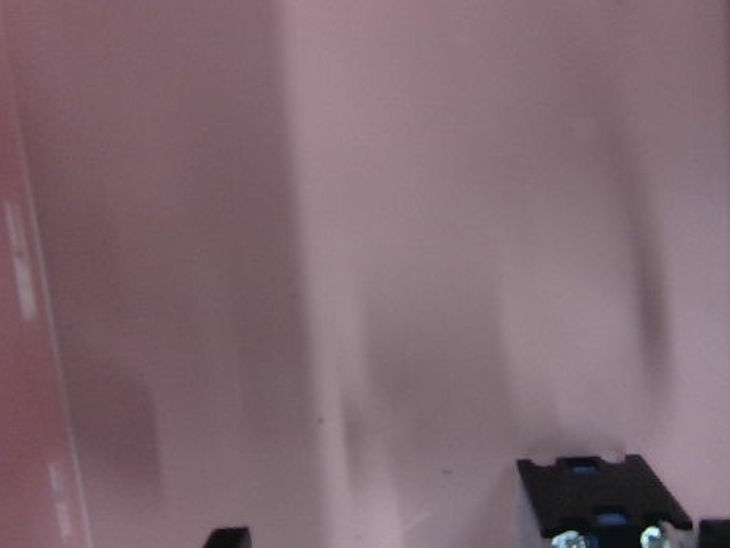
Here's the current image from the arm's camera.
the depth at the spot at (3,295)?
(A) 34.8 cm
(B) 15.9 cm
(B)
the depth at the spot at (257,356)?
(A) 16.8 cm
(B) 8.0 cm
(A)
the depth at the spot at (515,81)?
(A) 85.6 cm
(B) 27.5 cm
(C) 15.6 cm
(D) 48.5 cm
(C)
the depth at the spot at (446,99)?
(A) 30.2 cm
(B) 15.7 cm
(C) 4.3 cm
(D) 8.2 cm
(B)
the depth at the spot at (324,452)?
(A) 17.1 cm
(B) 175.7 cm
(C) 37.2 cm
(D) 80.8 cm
(A)
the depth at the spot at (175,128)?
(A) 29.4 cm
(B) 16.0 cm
(B)
